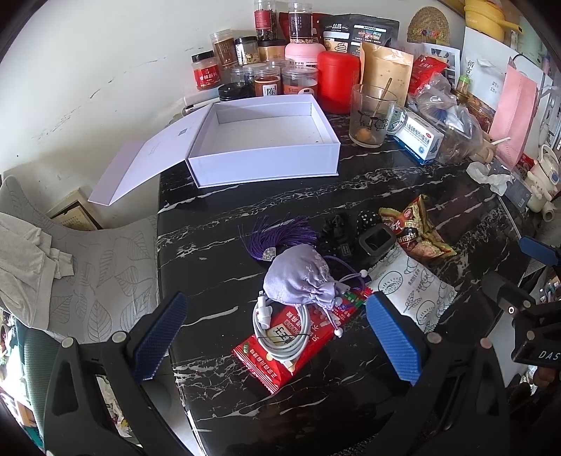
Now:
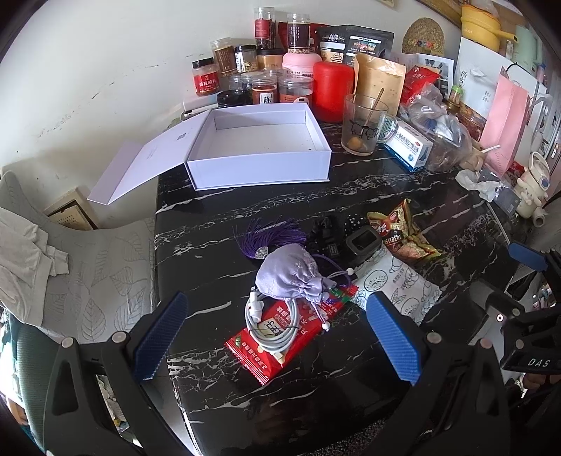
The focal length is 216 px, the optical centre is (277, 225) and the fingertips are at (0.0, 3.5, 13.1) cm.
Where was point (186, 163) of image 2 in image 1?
[187, 160]
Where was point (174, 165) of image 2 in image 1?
[175, 162]
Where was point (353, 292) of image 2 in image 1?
[367, 296]
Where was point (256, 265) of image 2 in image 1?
[263, 267]
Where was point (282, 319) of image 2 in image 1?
[292, 325]
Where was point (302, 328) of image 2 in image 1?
[313, 335]
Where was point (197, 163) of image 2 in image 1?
[200, 160]
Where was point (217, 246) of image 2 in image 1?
[222, 247]
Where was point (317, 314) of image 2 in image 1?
[329, 319]
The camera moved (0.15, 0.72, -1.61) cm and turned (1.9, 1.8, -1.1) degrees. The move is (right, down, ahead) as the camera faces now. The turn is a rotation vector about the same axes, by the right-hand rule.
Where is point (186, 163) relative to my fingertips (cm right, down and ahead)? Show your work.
In image 1: (187, 160)
Lens distortion: small
Corrected for the turn = (187, 160) rotated by (-1.9, -1.8, 1.1) degrees = (181, 165)
Disparity in x = 181 − 186 = -5 px, too small to triangulate
Depth by eye ≈ 30.4 cm
Right of the camera ≈ -14.1 cm
Down from the camera ≈ -9.7 cm
Offset = (right, down, depth) − fingertips = (-14.1, -9.7, 30.4) − (0.0, 3.5, 13.1) = (-14.1, -13.2, 17.3) cm
Is that point where the fingertips would close? no
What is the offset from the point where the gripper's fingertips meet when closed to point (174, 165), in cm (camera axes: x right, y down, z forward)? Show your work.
In image 1: (175, 162)
Lens distortion: too large to triangulate
Depth by eye ≈ 30.2 cm
Right of the camera ≈ -16.2 cm
Down from the camera ≈ -9.4 cm
Offset = (right, down, depth) − fingertips = (-16.2, -9.4, 30.2) − (0.0, 3.5, 13.1) = (-16.2, -12.9, 17.1) cm
Is that point where the fingertips would close? no
